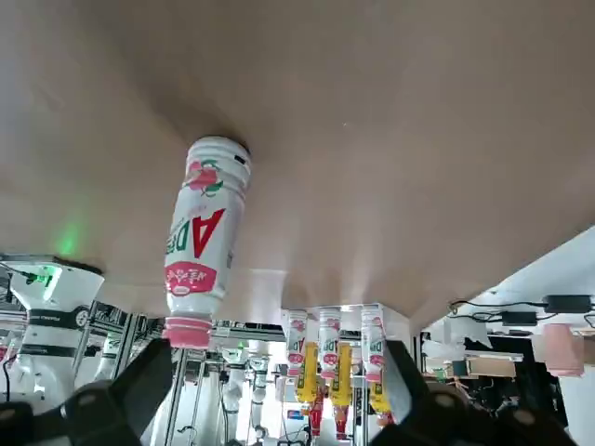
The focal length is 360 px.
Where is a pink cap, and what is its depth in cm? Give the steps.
Location: (184, 332)
Endpoints: (164, 330), (209, 335)
Apparent size = √((209 − 164)² + (335 − 330)²) = 45 px
Physical size ≈ 3.8 cm
Distance from the camera = focal length × physical size ÷ apparent size = 360 × 3.8 ÷ 45 = 30.4 cm
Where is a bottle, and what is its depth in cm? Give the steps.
Location: (209, 204)
Endpoints: (179, 347), (224, 138)
Apparent size = √((224 − 179)² + (347 − 138)²) = 214 px
Physical size ≈ 19.8 cm
Distance from the camera = focal length × physical size ÷ apparent size = 360 × 19.8 ÷ 214 = 33.3 cm
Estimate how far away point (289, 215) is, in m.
0.516
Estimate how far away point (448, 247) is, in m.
0.588
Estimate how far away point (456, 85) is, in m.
0.282
